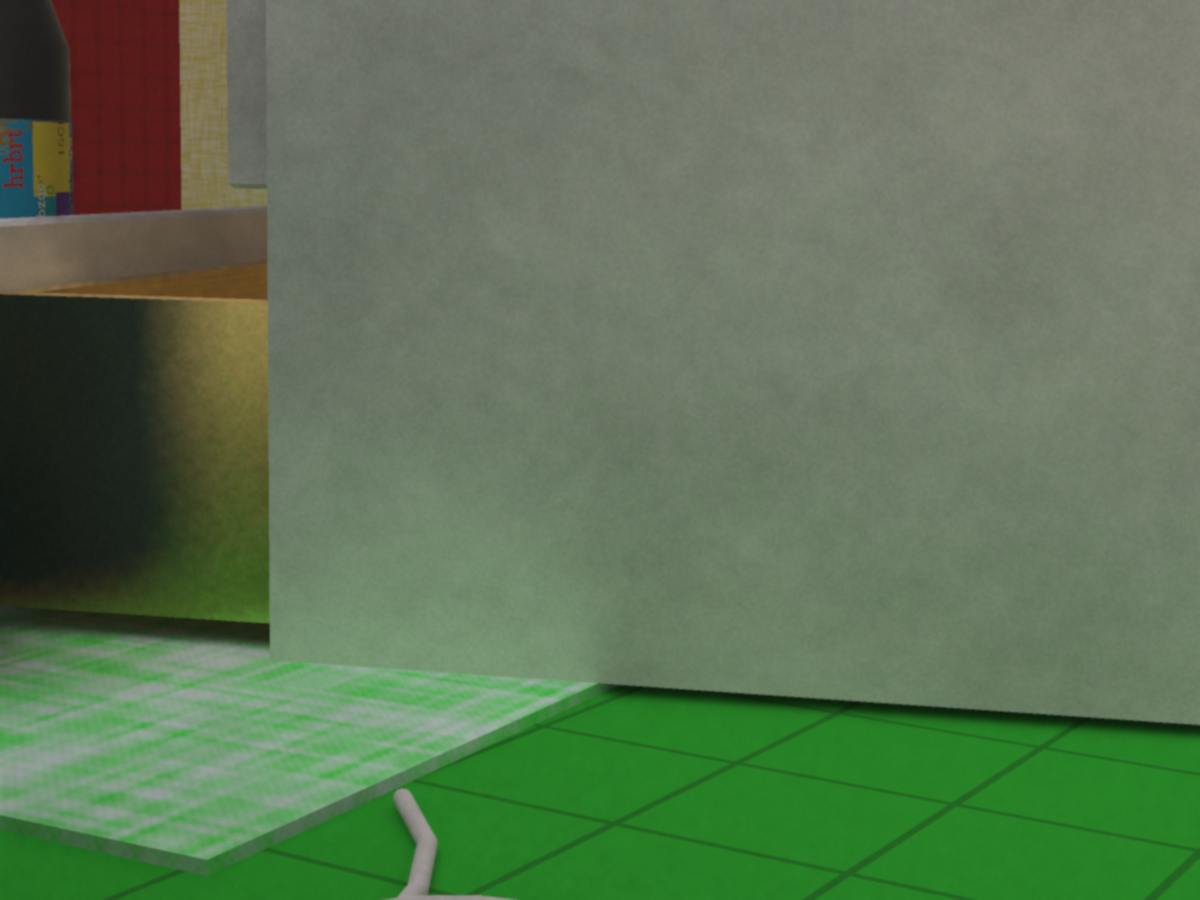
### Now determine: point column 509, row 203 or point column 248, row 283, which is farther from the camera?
point column 248, row 283

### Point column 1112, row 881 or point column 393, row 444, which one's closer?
point column 1112, row 881

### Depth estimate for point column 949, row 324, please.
~38.8 centimeters

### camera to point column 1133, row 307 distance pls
~38.0 centimeters

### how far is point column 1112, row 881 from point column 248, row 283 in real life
~32.7 centimeters

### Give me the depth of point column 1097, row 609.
~38.9 centimeters

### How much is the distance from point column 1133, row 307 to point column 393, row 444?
~14.5 centimeters

